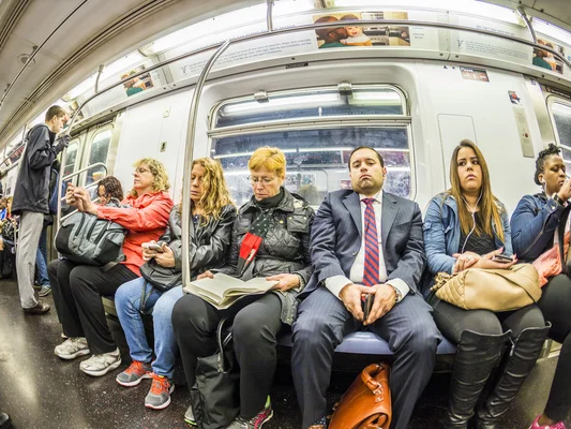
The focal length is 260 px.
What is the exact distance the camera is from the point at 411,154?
88.7 inches

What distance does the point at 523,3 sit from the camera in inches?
58.2

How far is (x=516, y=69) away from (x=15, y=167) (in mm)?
4041

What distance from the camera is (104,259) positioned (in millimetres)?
1686

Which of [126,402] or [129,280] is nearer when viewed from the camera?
[126,402]

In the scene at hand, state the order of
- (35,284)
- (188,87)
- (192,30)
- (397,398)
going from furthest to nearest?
(35,284) > (188,87) > (192,30) > (397,398)

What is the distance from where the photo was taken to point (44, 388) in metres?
1.42

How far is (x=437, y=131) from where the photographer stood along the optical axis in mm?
2107

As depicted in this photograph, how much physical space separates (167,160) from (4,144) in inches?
49.9

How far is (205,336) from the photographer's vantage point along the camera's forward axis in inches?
48.6

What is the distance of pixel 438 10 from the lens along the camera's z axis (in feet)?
5.36

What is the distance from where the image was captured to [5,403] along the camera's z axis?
1.30 metres

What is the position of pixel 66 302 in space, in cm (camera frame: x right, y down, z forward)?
(-151, 61, 178)

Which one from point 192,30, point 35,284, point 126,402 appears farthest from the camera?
point 35,284

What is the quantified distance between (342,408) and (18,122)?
2.92 metres

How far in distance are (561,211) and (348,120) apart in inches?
61.0

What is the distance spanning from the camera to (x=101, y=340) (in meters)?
1.66

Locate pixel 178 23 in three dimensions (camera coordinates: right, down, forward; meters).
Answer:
(-0.65, -1.15, 1.57)

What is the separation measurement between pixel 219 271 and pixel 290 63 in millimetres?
1644

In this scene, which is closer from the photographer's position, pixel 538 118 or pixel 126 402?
pixel 126 402

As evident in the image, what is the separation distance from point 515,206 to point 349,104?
1.47 meters

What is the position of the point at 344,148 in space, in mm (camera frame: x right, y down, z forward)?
(548, -615, 2455)
